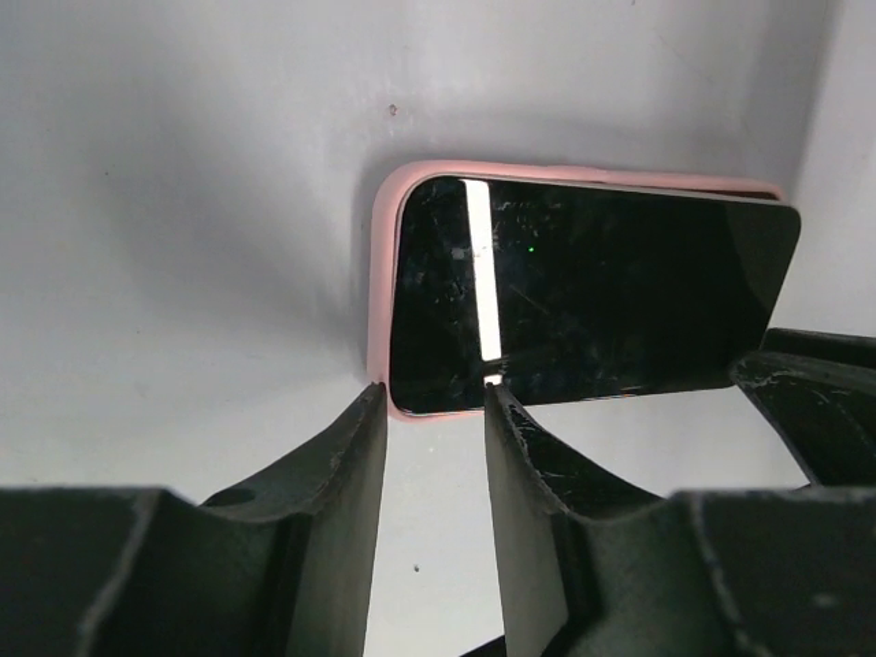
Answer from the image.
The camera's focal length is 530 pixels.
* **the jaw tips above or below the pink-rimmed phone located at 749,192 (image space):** below
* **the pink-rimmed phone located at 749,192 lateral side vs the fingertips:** right
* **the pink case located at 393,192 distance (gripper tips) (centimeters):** 5
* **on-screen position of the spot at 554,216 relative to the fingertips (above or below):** above
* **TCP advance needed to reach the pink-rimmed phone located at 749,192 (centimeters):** 7
